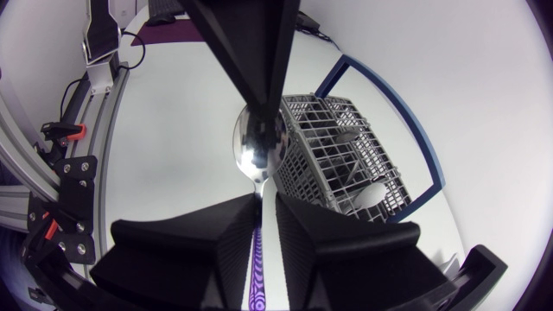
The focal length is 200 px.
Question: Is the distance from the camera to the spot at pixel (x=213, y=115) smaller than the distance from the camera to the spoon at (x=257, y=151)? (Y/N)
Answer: N

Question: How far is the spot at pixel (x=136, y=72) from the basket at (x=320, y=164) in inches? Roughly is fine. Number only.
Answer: 19

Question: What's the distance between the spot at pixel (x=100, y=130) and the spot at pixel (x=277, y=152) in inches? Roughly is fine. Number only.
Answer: 13

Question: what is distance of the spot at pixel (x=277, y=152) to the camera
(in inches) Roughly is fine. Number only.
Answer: 4

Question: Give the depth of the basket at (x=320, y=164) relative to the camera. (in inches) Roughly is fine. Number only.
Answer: 9

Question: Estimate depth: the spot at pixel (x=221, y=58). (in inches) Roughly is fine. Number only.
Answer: 3

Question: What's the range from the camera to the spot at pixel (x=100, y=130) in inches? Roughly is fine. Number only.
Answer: 10

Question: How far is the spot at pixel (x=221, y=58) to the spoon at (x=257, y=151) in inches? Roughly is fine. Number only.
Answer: 2

